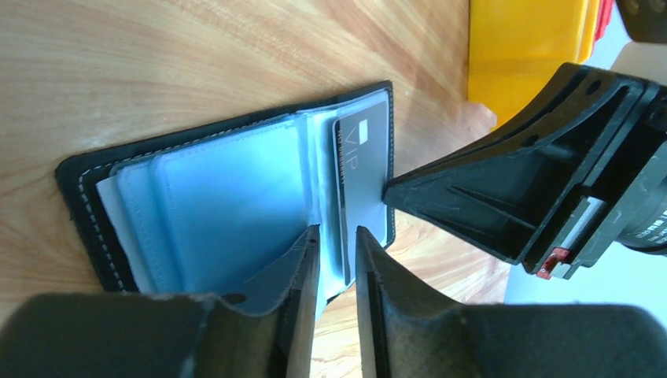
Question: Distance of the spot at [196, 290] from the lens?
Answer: 110mm.

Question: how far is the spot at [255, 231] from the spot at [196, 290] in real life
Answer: 28mm.

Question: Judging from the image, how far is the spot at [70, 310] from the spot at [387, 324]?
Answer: 47mm.

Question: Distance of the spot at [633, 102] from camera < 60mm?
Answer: No.

